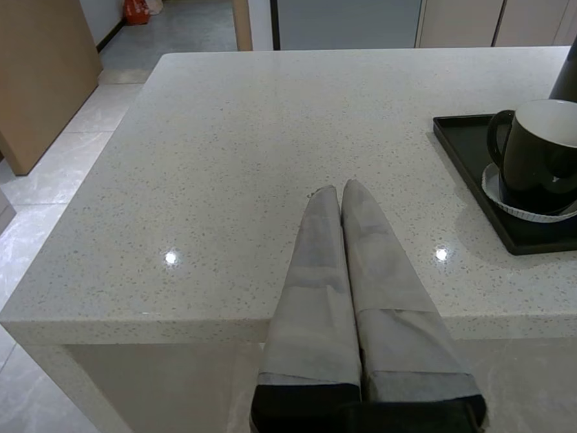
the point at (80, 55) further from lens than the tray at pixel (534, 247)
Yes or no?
Yes.
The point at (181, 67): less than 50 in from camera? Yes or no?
Yes.
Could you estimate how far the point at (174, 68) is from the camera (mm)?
724 mm.
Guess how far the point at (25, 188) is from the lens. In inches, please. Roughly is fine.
65 in.
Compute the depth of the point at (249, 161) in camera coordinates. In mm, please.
512 mm.
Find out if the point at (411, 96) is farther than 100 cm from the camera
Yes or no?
No.
